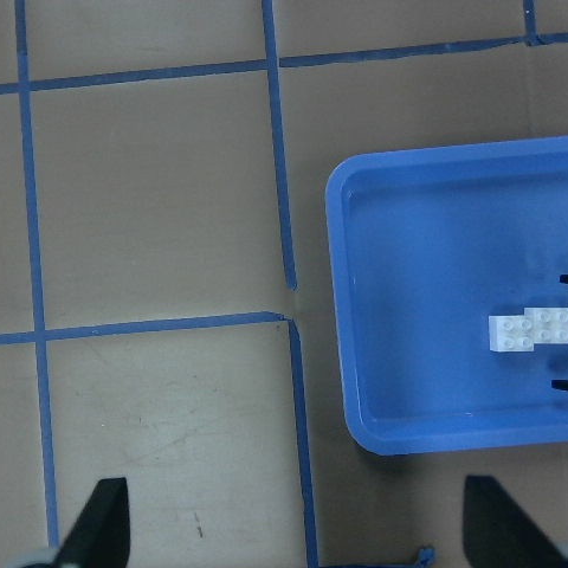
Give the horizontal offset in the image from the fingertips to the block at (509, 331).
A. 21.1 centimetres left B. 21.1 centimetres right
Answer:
B. 21.1 centimetres right
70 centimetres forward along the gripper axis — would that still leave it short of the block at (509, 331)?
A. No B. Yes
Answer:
A. No
